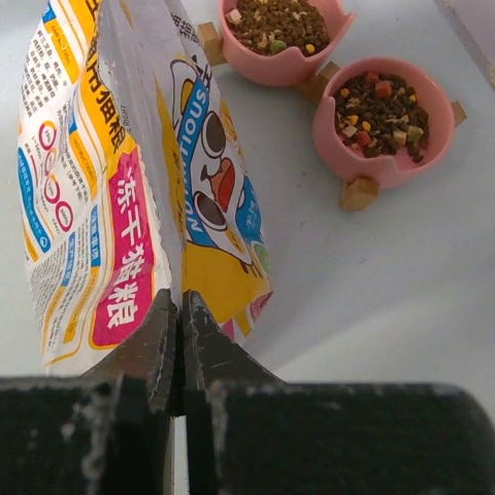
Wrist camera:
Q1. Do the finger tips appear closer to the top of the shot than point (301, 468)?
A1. Yes.

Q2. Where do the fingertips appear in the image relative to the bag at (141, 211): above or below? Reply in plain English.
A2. In the image, the fingertips are below the bag at (141, 211).

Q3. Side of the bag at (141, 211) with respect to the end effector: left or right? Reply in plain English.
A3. To bring the tool in line with the bag at (141, 211), nudge it left.

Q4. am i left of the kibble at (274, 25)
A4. Yes.

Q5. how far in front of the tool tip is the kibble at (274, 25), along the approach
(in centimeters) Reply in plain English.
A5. The axial distance from the jaws to the kibble at (274, 25) is 39.0 cm.

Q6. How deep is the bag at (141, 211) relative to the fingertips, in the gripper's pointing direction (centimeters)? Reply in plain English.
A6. Projected onto the approach axis, the distance from the fingertips to the bag at (141, 211) comes to 4.1 cm.

